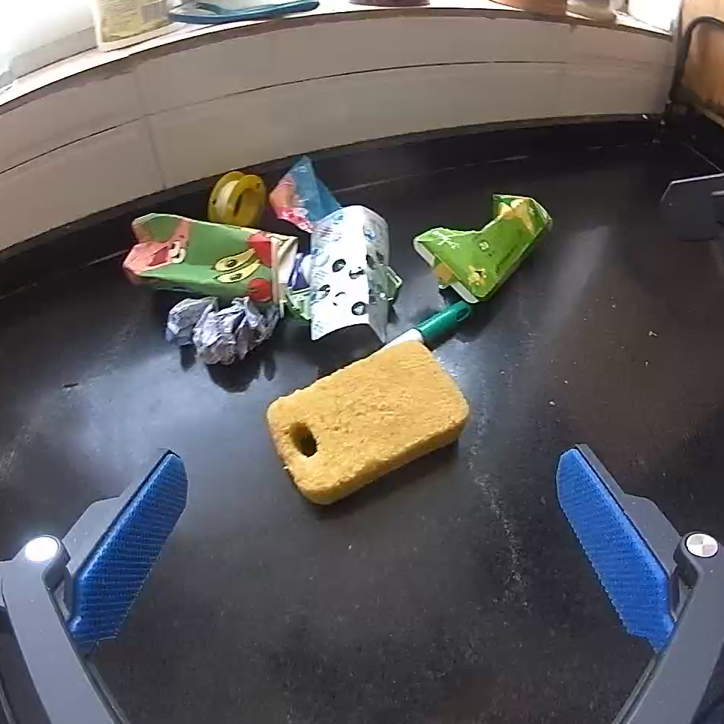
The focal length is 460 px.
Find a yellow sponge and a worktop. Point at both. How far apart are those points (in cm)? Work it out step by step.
Yellow sponge: pixel (368, 419), depth ≈ 24.1 cm
Worktop: pixel (628, 375), depth ≈ 29.5 cm
Gap across the image ≈ 18.9 cm
Depth gap = 29.5 - 24.1 = 5.4 cm
Total distance = sqrt(gap across the image^2 + depth gap^2) = sqrt(18.9^2 + 5.4^2) = 19.7 cm
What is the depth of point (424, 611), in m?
0.201
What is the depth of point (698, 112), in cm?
49.7
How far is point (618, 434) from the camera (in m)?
0.265
